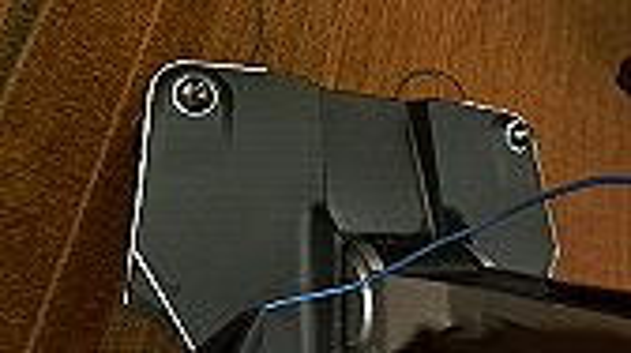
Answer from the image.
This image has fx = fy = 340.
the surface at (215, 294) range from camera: 0.378 metres
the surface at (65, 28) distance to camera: 0.631 metres
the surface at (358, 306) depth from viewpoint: 0.352 metres
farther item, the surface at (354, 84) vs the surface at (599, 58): the surface at (599, 58)
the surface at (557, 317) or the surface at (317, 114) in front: the surface at (557, 317)
